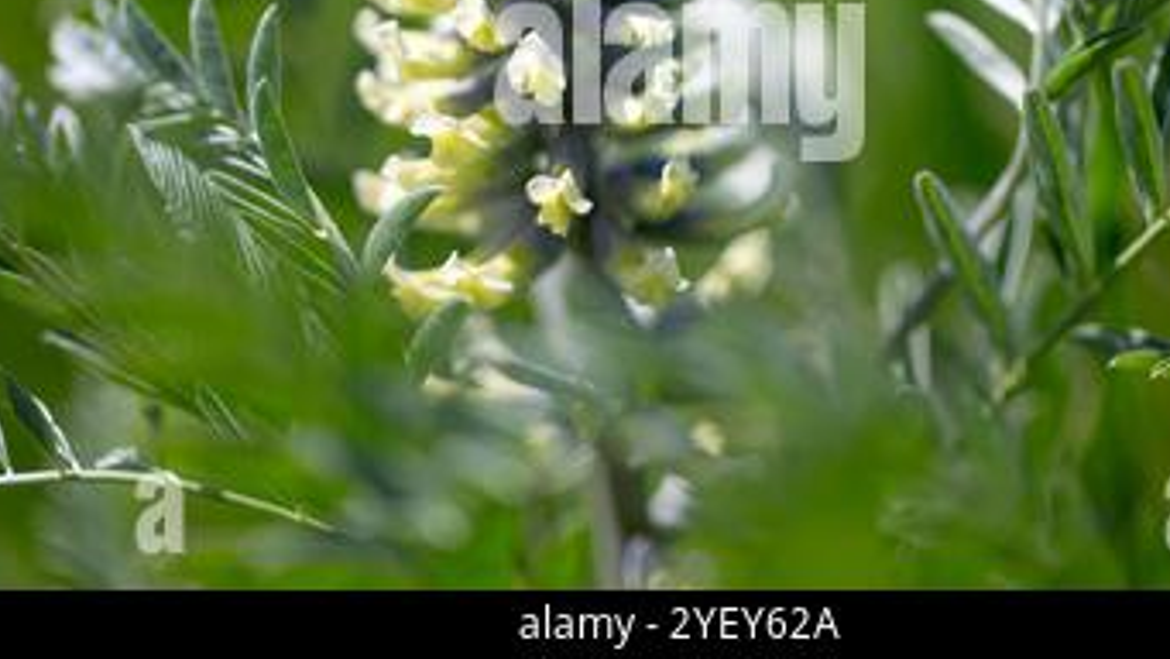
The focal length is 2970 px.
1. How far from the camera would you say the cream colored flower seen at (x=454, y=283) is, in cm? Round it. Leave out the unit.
43
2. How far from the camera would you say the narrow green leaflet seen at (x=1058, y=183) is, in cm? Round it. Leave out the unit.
41
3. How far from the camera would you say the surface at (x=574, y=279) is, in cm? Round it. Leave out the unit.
45
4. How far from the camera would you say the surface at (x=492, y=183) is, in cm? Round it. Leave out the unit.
44
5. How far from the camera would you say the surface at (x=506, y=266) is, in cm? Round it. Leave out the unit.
44
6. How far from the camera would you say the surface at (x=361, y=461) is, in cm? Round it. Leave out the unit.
35
